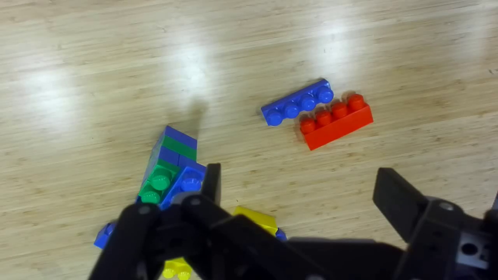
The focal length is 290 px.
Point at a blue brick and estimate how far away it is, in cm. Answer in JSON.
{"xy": [301, 101], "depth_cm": 49.0}
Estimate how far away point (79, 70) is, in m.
0.453
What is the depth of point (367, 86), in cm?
52.8
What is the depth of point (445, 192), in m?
0.683
